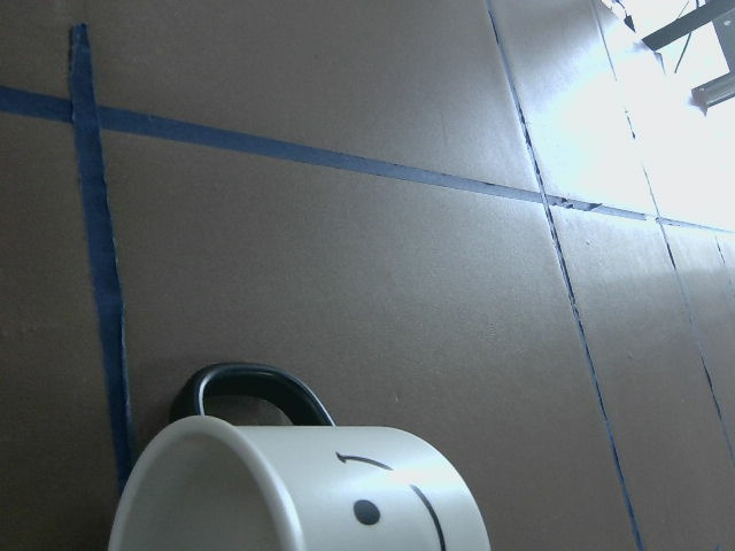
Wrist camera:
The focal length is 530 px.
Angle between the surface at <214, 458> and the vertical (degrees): 17
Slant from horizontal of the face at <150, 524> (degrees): 29
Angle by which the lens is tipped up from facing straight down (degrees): 48
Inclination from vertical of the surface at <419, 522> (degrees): 67
